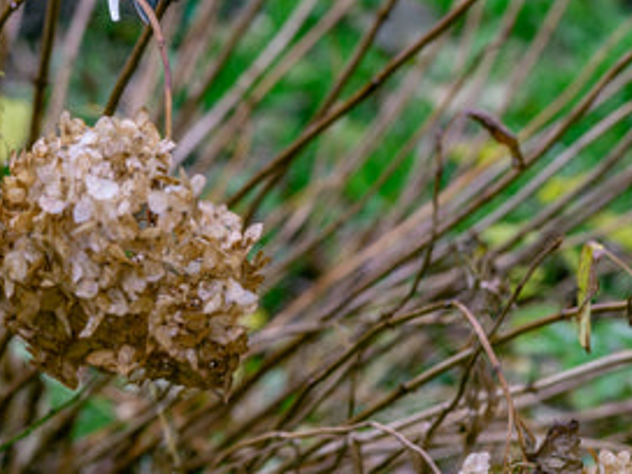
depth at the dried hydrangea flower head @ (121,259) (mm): 766
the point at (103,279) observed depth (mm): 768
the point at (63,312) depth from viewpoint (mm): 788
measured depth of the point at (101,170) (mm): 770
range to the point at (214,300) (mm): 772
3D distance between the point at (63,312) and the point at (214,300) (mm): 66
